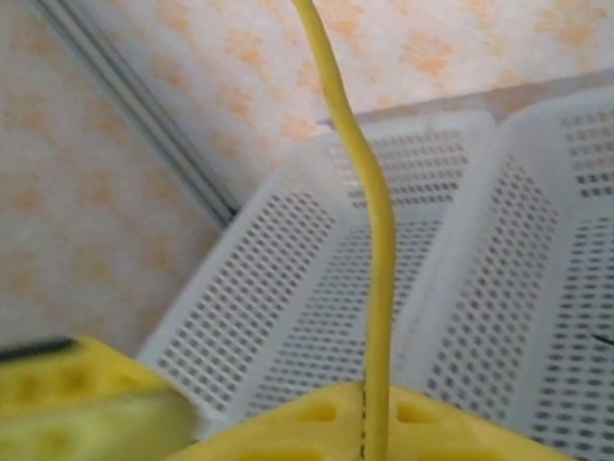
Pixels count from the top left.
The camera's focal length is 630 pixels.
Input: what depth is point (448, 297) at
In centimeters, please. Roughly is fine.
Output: Approx. 43cm.
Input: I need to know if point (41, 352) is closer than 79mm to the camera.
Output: No.
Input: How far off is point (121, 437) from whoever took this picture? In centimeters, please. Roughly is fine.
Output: Approx. 15cm.
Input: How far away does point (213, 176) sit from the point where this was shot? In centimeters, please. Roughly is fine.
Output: Approx. 93cm.
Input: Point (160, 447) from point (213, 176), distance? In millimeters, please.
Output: Approx. 794mm.
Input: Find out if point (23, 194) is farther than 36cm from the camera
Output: Yes.
